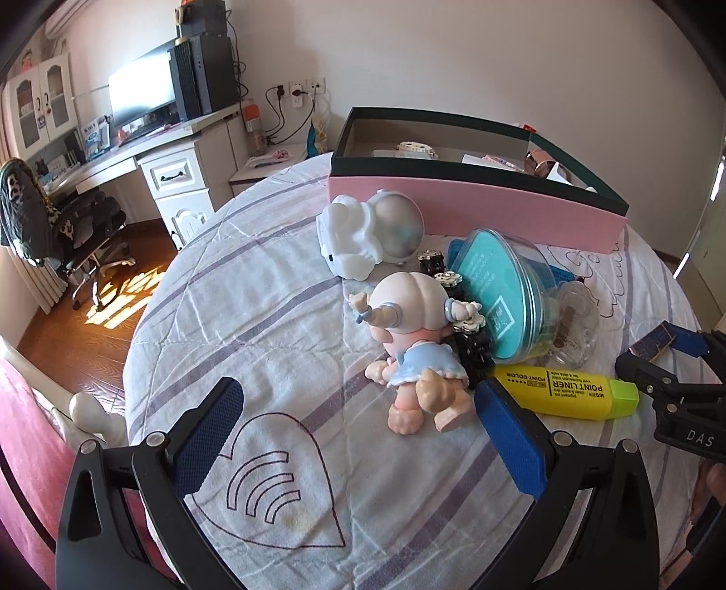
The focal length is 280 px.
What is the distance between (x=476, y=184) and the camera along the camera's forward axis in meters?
0.172

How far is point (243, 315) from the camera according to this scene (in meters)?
0.151

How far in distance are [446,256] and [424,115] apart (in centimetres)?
26.8

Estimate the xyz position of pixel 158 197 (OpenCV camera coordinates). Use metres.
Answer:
(-0.809, -0.412, 0.876)

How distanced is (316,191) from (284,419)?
0.690 feet

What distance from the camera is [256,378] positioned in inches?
4.90

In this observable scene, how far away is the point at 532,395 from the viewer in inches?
4.05

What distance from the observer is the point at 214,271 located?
17.7cm

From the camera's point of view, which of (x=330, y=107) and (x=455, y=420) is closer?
(x=455, y=420)

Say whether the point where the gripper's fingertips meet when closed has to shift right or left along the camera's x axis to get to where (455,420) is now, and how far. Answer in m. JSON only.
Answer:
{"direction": "right", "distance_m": 0.038}

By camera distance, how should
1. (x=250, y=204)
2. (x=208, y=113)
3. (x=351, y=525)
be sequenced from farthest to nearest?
(x=208, y=113)
(x=250, y=204)
(x=351, y=525)

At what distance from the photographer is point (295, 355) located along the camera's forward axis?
0.134 m

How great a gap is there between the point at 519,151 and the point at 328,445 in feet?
1.507

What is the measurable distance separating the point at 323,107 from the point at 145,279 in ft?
4.350

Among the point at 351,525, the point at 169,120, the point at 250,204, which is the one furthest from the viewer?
the point at 169,120

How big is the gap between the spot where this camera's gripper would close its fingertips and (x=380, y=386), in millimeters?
15

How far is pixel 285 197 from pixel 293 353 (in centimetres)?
17.0

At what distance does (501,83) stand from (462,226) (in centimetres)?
135.8

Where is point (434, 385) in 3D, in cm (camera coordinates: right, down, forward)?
(2.4, 2.7, 8.1)

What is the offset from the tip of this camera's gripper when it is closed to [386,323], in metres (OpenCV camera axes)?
(0.012, -0.025, -0.020)

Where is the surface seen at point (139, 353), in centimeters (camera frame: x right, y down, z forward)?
(-13.4, 3.4, 13.2)

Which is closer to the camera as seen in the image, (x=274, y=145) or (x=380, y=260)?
(x=380, y=260)

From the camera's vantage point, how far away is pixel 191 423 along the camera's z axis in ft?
0.237

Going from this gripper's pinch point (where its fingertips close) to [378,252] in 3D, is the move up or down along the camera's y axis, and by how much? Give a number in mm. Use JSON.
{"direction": "up", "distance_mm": 60}

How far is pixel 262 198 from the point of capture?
247 millimetres

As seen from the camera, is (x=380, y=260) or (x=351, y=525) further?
(x=380, y=260)

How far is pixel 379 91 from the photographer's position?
40.59 inches
